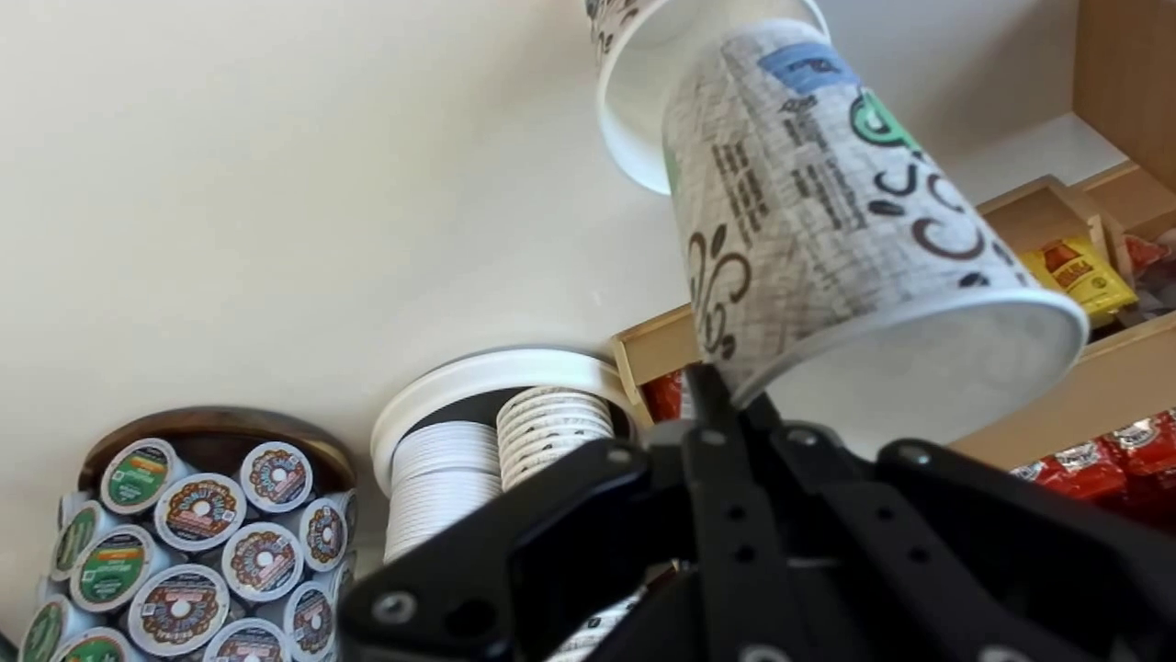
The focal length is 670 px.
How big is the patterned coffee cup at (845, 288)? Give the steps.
Physical span ≈ 12.9 cm
Opposite edges: (669, 99), (976, 429)
Span in pixels = sqrt((976 - 669)^2 + (429 - 99)^2) = 451 px
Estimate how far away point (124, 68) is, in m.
0.308
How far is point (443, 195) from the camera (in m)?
0.391
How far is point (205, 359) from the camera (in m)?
0.452
